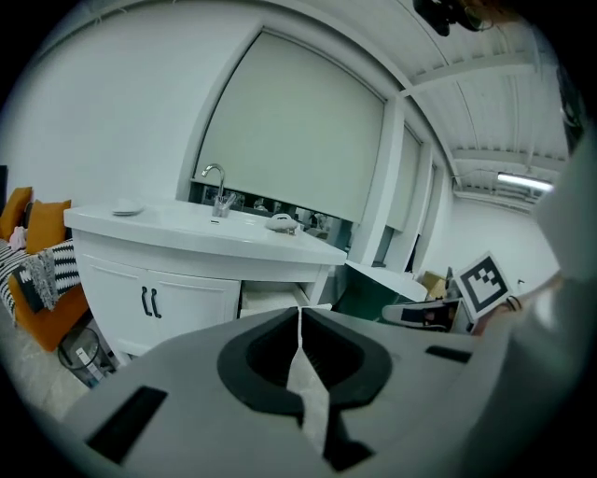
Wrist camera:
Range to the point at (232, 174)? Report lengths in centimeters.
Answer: 88.6 centimeters.
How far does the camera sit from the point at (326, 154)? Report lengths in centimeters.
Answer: 110.9 centimeters.
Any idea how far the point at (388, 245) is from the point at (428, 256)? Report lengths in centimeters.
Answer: 104.0 centimeters.
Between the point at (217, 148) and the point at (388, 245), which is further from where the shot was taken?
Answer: The point at (388, 245).
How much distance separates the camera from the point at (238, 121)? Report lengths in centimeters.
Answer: 78.4 centimeters.
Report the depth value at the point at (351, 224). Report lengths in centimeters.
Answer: 178.0 centimeters.
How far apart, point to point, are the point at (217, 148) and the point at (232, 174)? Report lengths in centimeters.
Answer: 21.0 centimeters.
